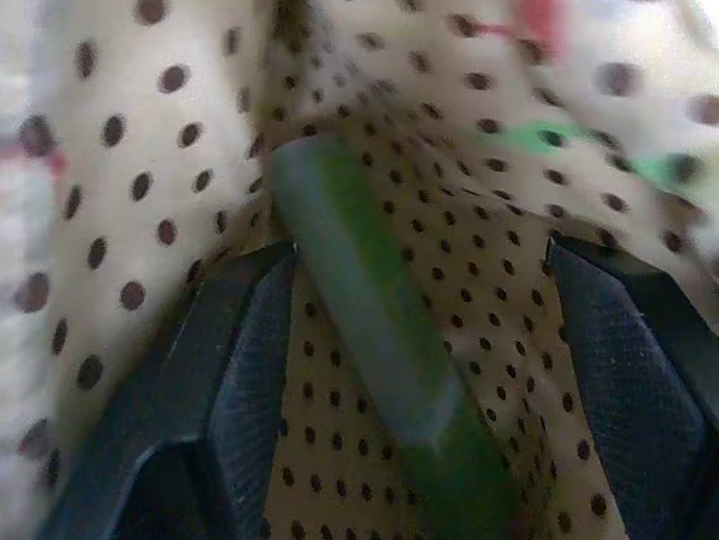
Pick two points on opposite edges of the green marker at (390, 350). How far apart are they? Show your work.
Real size ≈ 1.9 cm
Edge pixels: (355, 367), (437, 328)
Size in pixels = √((437 − 355)² + (367 − 328)²) = 91 px
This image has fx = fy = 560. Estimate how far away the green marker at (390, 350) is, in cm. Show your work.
Depth = focal length × real size / size in pixels = 560 × 1.9 / 91 = 11.7 cm
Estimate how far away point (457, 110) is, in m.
0.086
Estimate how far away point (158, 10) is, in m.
0.063
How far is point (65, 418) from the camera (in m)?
0.063
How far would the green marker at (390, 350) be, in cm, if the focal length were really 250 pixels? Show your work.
Depth = focal length × real size / size in pixels = 250 × 1.9 / 91 = 5.2 cm
